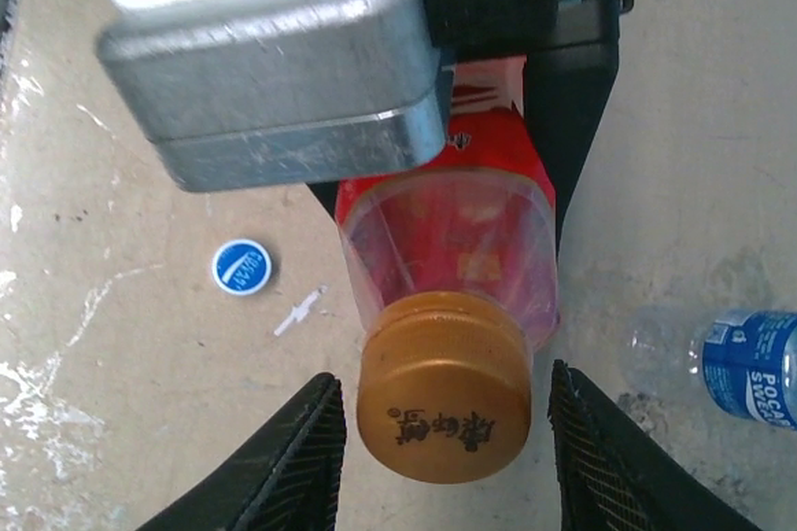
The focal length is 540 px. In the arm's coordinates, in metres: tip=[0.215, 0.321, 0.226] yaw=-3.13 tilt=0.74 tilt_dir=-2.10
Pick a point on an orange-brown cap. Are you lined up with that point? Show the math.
Orange-brown cap: at (443, 402)
Where the gripper would land if lowered vertically: (447, 398)
Gap right in the picture ~ -0.005 m
Gap up in the picture ~ 0.002 m
Picture right, in the arm's axes = (cos(yaw), sin(yaw)) = (cos(-3.13), sin(-3.13)) = (-1.000, -0.012)
Picture up, in the arm's axes = (-sin(yaw), cos(yaw)) = (0.012, -1.000)
Move = gap right * picture right + gap up * picture up = -0.005 * (-1.000, -0.012) + 0.002 * (0.012, -1.000) = (0.005, -0.002) m
Goal = tip + move = (0.215, 0.321) + (0.005, -0.002) = (0.220, 0.319) m
Length of the move = sqrt(0.005**2 + (-0.002)**2) = 0.005 m
Lined up (within 0.02 m)? 0.005 < 0.02, so yes
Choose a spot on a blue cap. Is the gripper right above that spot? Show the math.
Blue cap: at (242, 262)
Where the gripper would land if lowered vertically: (447, 398)
Gap right in the picture ~ -0.022 m
Gap up in the picture ~ 0.032 m
Picture right, in the arm's axes = (cos(yaw), sin(yaw)) = (cos(-3.13), sin(-3.13)) = (-1.000, -0.012)
Picture up, in the arm's axes = (-sin(yaw), cos(yaw)) = (0.012, -1.000)
Move = gap right * picture right + gap up * picture up = -0.022 * (-1.000, -0.012) + 0.032 * (0.012, -1.000) = (0.022, -0.032) m
Goal = tip + move = (0.215, 0.321) + (0.022, -0.032) = (0.237, 0.289) m
Length of the move = sqrt(0.022**2 + (-0.032)**2) = 0.039 m
Lined up (within 0.02 m)? 0.039 >= 0.02, so no
